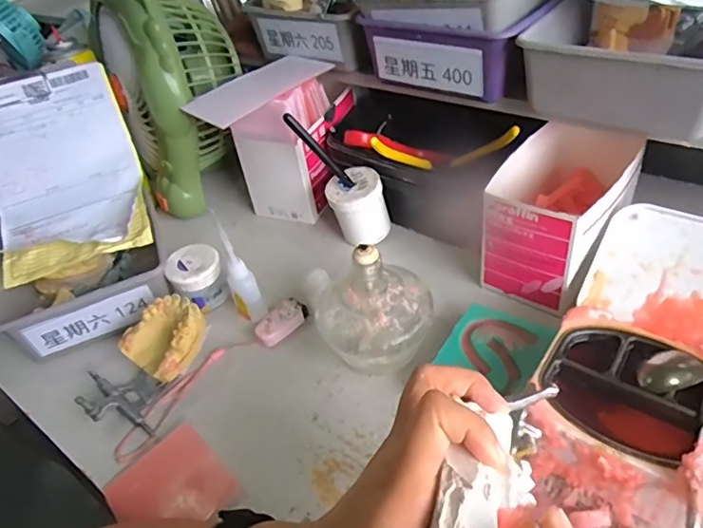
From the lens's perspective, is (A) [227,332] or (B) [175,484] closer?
(B) [175,484]

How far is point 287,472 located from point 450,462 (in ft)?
0.613

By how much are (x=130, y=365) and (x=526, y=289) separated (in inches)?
13.75

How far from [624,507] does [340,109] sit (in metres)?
0.480

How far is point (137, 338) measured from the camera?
0.454m

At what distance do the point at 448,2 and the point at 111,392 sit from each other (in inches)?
16.89

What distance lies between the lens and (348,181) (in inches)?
21.28

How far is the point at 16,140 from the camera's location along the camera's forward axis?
0.525 metres

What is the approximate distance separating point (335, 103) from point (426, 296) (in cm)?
30.0

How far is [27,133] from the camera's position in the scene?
527 mm

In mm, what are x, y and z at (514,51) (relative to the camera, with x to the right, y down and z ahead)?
(138, -180, 454)

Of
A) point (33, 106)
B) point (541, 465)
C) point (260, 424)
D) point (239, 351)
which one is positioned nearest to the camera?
point (541, 465)

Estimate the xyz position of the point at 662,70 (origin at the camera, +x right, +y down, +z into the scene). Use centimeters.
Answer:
(21.9, -13.6, 37.7)

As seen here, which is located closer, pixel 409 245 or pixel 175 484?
pixel 175 484

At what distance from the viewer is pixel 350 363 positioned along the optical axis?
1.461 ft

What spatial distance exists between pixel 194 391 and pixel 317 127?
30.4 centimetres

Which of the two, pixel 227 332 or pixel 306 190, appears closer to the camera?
pixel 227 332

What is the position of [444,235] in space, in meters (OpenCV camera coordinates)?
(0.100, -0.031, 0.579)

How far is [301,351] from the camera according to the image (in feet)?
1.526

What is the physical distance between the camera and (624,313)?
0.413m

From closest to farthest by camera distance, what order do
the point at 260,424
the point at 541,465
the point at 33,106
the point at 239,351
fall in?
the point at 541,465 < the point at 260,424 < the point at 239,351 < the point at 33,106

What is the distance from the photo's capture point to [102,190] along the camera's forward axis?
0.540 meters

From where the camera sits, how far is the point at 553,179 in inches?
21.71
